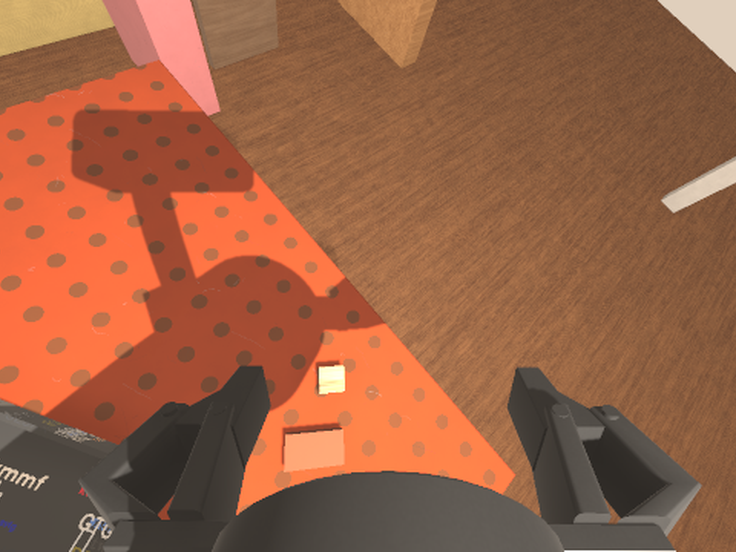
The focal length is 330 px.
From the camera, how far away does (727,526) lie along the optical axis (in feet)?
4.445

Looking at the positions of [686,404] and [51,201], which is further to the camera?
[686,404]

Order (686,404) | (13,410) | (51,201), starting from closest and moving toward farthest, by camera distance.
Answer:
(13,410), (51,201), (686,404)

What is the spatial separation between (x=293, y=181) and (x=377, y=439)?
1327 millimetres

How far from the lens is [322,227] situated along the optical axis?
1.467 meters

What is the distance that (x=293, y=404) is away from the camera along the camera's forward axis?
0.385 metres

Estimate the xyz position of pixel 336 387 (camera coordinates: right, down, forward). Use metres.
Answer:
(-0.033, 0.125, 0.373)

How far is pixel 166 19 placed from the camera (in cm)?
113.2

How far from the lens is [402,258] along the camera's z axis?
4.892 ft

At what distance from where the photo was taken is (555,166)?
188.5cm

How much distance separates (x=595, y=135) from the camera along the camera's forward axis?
2.052 meters

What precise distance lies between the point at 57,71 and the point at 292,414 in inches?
75.48

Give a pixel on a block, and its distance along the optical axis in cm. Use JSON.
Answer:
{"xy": [313, 450], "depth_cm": 34.9}

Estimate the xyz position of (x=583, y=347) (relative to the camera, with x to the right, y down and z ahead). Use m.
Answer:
(1.029, 0.342, 1.516)

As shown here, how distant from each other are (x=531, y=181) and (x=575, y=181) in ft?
1.031

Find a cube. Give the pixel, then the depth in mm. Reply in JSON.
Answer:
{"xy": [330, 379], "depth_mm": 374}

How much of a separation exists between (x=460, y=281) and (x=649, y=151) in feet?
5.906

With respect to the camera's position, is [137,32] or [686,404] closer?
[137,32]

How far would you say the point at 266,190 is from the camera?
18.43 inches
